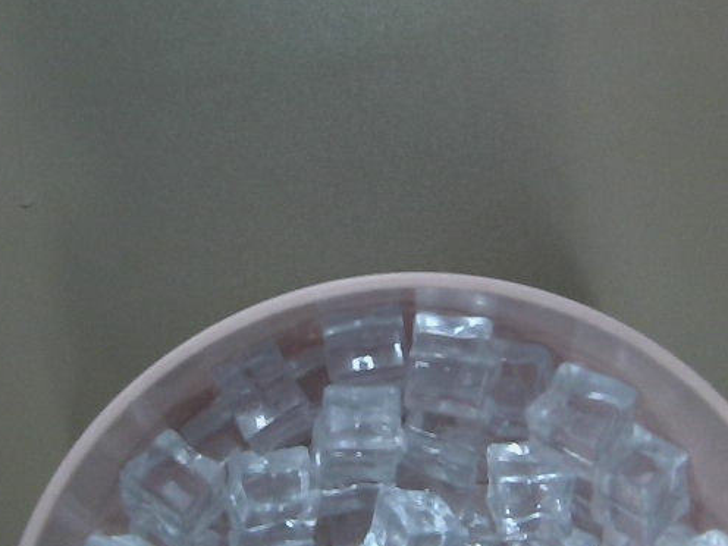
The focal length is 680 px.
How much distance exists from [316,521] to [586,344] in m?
0.096

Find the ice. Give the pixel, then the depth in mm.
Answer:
(407, 542), 206 mm

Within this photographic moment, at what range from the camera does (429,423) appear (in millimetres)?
189

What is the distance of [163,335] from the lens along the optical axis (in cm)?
25.5

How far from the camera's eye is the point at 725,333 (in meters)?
0.256

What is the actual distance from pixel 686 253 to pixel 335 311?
0.502ft

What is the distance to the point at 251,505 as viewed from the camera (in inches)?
7.81

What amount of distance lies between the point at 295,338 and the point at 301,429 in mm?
31

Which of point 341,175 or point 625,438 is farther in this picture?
point 341,175

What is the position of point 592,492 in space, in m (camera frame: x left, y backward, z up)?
(-0.065, -0.192, -0.063)

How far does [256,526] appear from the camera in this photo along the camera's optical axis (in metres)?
0.199

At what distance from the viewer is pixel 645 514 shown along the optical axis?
185 millimetres

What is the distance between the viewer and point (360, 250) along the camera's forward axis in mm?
255

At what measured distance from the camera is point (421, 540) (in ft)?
0.674

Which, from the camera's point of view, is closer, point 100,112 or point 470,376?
point 470,376

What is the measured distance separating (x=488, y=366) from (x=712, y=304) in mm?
118

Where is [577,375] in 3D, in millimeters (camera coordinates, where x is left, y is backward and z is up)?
(-60, -191, -29)

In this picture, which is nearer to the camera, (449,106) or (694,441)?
(694,441)
